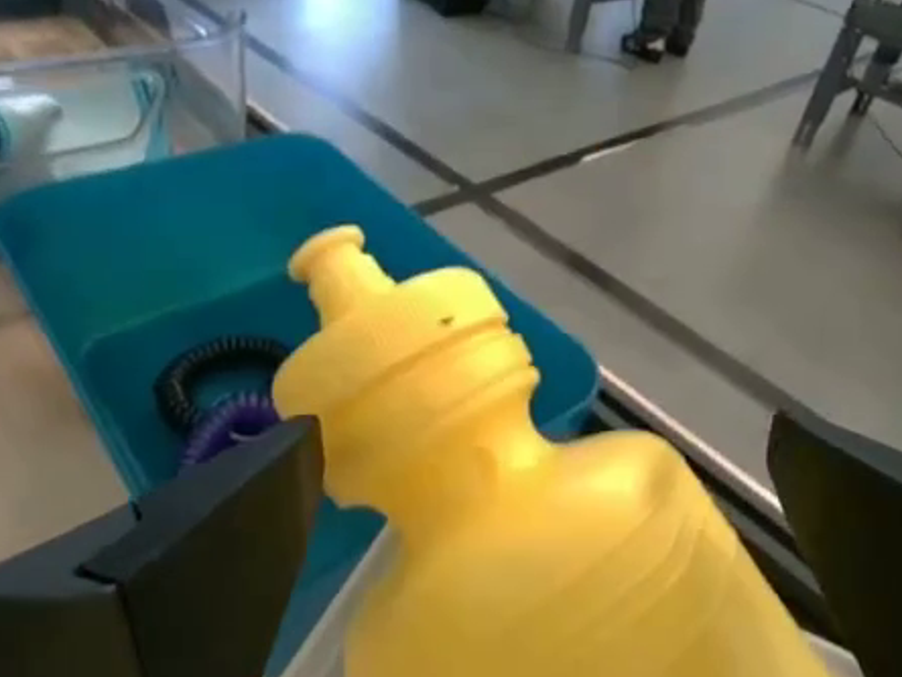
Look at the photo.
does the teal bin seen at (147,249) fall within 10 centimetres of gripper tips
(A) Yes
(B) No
B
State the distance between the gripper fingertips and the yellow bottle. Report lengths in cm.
2.4 centimetres
